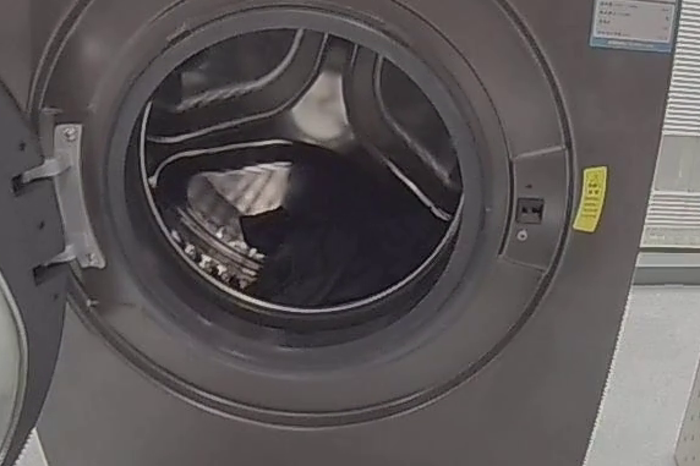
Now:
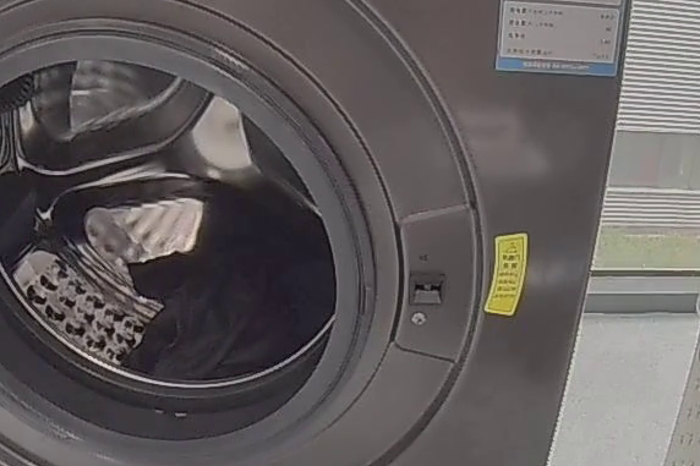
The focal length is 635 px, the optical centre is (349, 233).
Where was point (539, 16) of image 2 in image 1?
[620, 8]
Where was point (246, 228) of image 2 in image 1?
[339, 188]
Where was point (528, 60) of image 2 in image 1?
[612, 39]
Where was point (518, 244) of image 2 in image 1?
[600, 175]
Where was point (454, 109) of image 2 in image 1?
[558, 72]
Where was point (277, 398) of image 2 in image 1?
[387, 316]
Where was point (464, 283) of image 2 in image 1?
[558, 207]
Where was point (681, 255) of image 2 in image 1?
[693, 237]
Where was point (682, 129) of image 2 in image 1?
[687, 132]
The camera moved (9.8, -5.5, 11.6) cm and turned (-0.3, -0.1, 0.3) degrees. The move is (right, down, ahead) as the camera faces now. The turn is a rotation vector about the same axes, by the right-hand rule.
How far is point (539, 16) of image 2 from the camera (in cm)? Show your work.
Match in image 1: (620, 8)
Lens distortion: too large to triangulate
Depth by eye ≈ 30.7 cm
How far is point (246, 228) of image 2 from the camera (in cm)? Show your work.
Match in image 1: (339, 188)
Lens distortion: small
Corrected for the turn = (339, 188) rotated by (0.3, 0.1, -0.3) degrees = (340, 185)
Shift in x = 340 − 246 = 94 px
Pixels from centre = 340 − 349 = -9 px
Depth = (focal length × move right − pixels from centre × move ahead) ÷ shift = (635 × 9.8 − (-9) × 11.6) ÷ 94 = (6223 − (-104.4)) ÷ 94 = 6327.4 ÷ 94 = 67.3 cm
